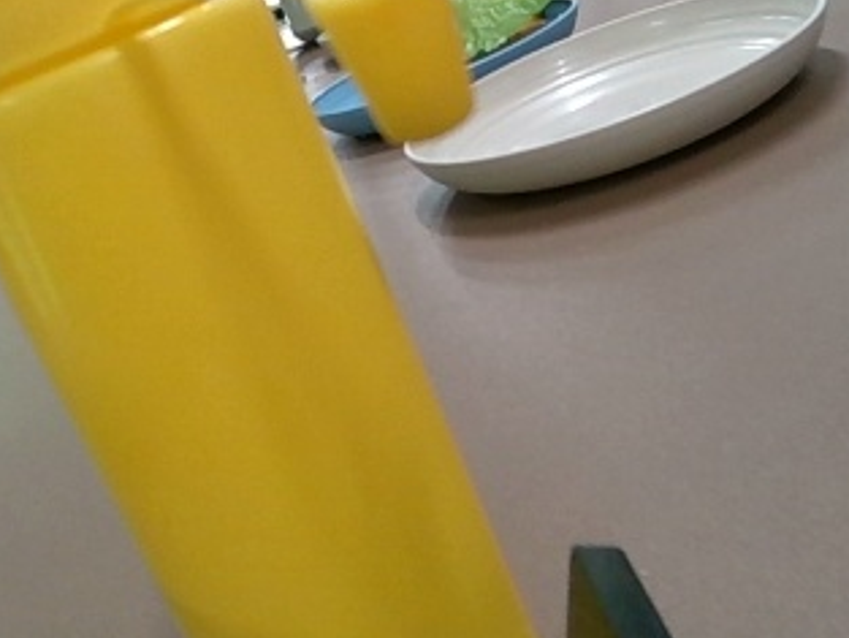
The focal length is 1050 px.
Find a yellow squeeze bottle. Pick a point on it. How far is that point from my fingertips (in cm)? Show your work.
Where the fingertips would meet: pixel (274, 569), depth ≈ 16.4 cm
Yellow squeeze bottle: pixel (139, 166), depth ≈ 11.7 cm
Forward = object depth − fingertip depth = 11.7 − 16.4 = -4.7 cm
Right of the fingertips ≈ -1.2 cm
Down from the fingertips ≈ -6.2 cm
Straight-line distance = √(forward² + right² + down²) = √((-4.7)² + (-1.2)² + (-6.2)²) = 7.9 cm
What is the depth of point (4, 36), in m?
0.118
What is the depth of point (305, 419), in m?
0.124
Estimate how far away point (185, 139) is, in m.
0.117
